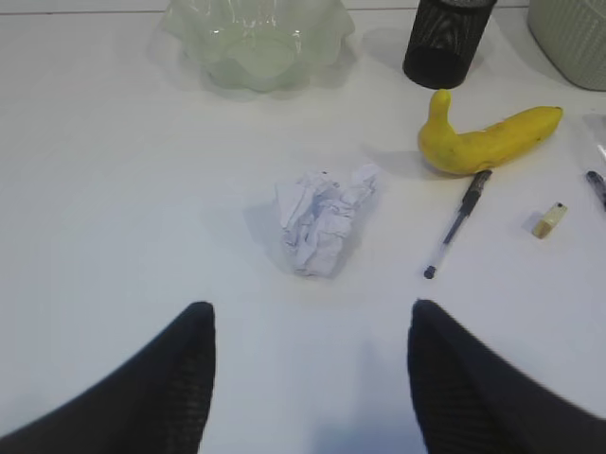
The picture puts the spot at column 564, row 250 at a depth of forty-three centimetres.
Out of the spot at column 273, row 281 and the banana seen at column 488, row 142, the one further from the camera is the banana seen at column 488, row 142.
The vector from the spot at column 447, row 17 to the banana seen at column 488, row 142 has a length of fifteen centimetres.
